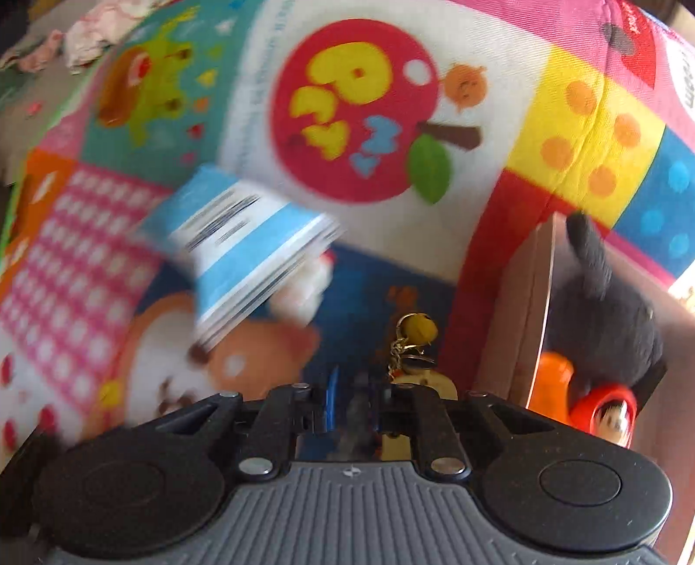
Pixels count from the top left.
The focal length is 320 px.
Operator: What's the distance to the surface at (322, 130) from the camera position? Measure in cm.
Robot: 21.2 centimetres.
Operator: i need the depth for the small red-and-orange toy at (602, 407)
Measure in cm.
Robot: 13.5 centimetres.
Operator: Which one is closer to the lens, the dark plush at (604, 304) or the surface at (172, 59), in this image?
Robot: The dark plush at (604, 304).
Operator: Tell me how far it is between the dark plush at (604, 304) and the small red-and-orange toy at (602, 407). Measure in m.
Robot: 0.060 metres.
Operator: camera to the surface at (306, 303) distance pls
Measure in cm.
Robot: 19.2 centimetres.
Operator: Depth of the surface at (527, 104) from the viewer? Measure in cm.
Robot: 16.1 centimetres.
